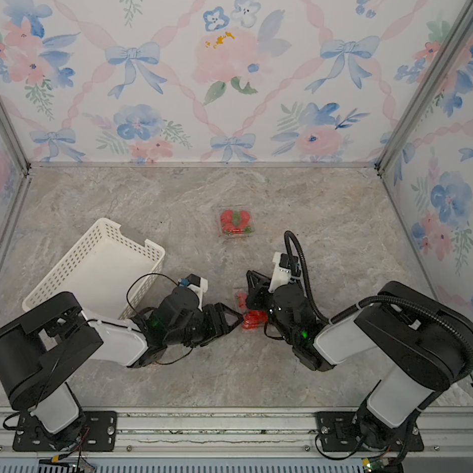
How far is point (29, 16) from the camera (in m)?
0.903
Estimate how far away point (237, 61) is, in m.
1.000
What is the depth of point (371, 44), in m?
0.956
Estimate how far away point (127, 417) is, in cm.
78.8
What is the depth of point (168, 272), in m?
0.989
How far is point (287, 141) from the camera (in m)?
1.207
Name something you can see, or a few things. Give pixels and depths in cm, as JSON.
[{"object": "aluminium mounting rail", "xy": [165, 448], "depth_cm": 74.8}]
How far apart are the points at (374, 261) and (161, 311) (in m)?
0.647
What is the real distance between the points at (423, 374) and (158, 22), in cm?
87.3
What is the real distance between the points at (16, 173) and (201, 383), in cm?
88.5
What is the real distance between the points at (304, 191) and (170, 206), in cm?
42.0
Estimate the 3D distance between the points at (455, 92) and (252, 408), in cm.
90.9
